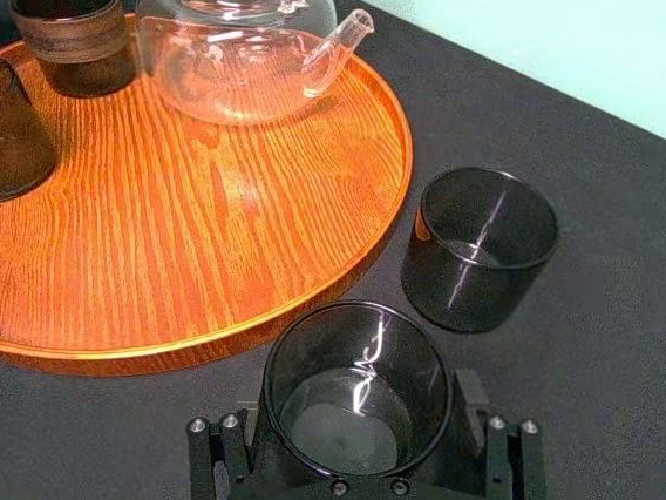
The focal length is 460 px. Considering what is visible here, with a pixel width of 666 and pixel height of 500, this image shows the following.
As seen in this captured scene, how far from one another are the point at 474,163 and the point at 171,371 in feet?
0.774

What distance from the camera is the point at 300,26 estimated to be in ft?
0.949

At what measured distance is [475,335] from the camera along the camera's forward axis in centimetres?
23.8

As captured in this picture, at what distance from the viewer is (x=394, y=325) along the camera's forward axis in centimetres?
18.6

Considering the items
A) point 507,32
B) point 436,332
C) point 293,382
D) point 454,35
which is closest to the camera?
point 293,382

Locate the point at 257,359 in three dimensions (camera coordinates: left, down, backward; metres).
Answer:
(0.036, 0.053, -0.224)

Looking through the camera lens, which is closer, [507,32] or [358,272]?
[358,272]

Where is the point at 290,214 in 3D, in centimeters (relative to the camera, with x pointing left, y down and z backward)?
(2.6, -2.2, -28.3)

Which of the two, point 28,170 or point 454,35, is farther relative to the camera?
point 454,35

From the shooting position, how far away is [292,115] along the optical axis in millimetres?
346

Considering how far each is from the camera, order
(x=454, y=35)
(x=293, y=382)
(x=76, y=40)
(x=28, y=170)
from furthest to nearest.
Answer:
(x=454, y=35), (x=76, y=40), (x=28, y=170), (x=293, y=382)

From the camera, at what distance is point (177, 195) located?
0.952 ft

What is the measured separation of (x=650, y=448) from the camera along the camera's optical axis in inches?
7.99

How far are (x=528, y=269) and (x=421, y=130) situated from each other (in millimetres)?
176

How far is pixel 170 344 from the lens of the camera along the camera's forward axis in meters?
0.207

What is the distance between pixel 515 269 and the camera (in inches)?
7.78

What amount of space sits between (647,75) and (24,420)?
1.488 feet

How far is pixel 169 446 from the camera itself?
0.648 feet

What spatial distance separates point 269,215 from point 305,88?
0.308 feet

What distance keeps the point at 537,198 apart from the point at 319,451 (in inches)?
6.22

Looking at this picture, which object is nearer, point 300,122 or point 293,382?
point 293,382

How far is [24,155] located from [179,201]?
0.091 m

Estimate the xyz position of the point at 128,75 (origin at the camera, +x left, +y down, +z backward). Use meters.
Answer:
(0.159, -0.135, -0.359)
